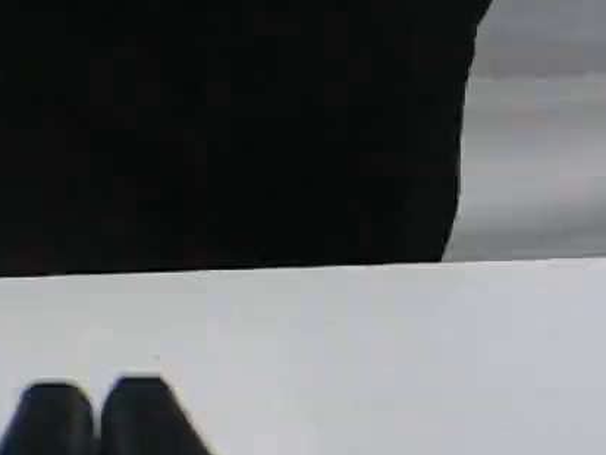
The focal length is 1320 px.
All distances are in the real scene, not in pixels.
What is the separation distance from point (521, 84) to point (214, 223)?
1.985 ft

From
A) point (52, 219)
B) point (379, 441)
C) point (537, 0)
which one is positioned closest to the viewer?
point (379, 441)

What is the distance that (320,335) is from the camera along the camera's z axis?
0.645 meters

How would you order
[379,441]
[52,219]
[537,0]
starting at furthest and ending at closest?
[537,0] > [52,219] > [379,441]

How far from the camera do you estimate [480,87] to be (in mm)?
1302

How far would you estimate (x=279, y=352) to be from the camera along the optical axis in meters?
0.627

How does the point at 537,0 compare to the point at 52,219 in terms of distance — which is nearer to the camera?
the point at 52,219

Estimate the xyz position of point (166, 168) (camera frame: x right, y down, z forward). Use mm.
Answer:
(-77, -34, 752)

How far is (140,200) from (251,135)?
7.4 cm

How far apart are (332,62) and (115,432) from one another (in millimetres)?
660

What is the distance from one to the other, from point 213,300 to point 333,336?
71 mm

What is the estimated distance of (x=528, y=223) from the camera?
4.544 feet

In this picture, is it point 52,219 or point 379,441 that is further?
point 52,219

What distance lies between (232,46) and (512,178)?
26.41 inches

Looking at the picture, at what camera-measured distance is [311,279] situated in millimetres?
708

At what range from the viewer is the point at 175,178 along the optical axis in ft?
2.478

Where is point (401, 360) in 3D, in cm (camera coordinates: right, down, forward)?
(4.4, 6.0, 62.5)

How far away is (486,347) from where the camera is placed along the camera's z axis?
2.102 ft

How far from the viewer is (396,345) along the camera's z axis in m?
0.638

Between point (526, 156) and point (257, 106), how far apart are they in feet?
2.105

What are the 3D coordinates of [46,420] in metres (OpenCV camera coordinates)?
(-0.021, 0.016, 0.107)

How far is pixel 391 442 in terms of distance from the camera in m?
0.559
